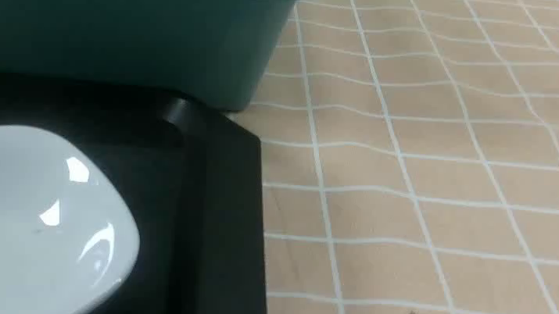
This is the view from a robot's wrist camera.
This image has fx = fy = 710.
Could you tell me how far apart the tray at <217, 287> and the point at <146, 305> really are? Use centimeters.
about 4.2 centimeters
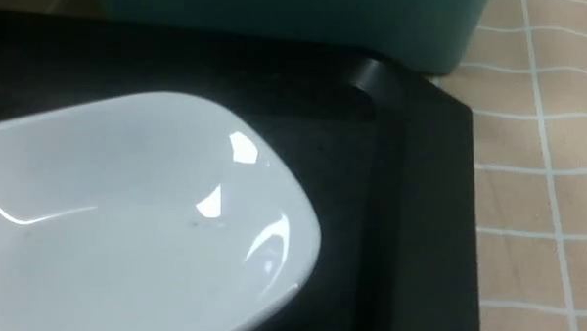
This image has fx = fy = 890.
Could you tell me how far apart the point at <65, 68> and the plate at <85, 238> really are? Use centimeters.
about 12.6 centimeters
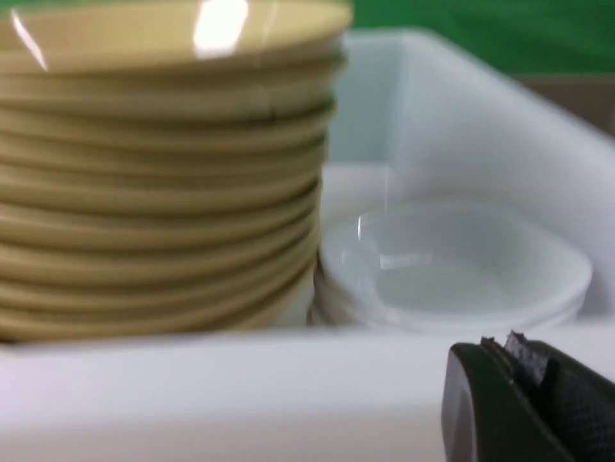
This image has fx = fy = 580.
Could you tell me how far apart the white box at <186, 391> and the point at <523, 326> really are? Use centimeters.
about 16.5 centimeters
